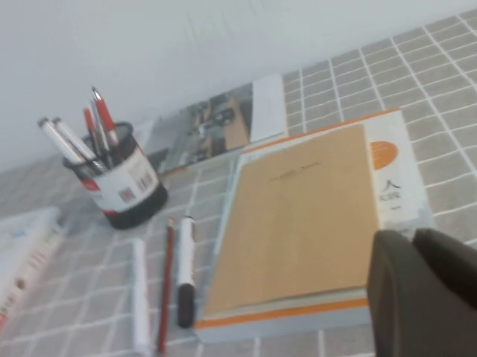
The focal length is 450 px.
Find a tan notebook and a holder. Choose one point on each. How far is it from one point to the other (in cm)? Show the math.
Tan notebook: pixel (298, 216), depth ≈ 38.6 cm
Holder: pixel (127, 187), depth ≈ 52.3 cm
Offset across the image ≈ 18.0 cm
Depth offset = 52.3 - 38.6 = 13.7 cm
Distance = √(offset across the image² + depth offset²) = √(18.0² + 13.7²) = 22.6 cm
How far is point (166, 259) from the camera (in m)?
0.459
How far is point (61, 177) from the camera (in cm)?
76.9
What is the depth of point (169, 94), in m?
0.811
